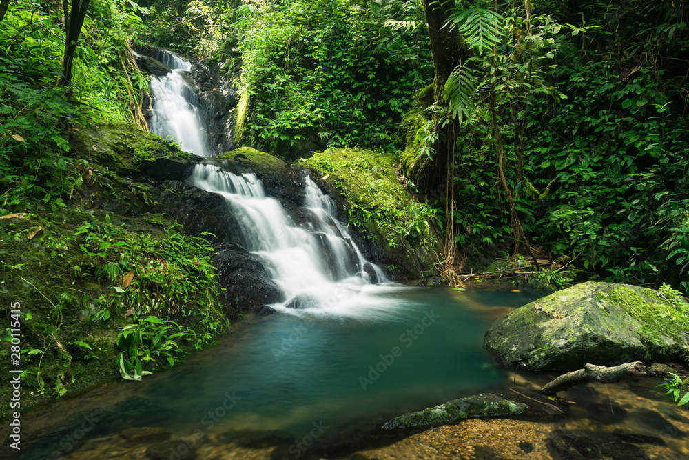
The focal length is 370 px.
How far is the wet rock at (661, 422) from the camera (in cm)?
247.9
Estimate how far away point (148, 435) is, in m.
2.38
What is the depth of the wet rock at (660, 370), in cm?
311.5
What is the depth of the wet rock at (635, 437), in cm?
232.2
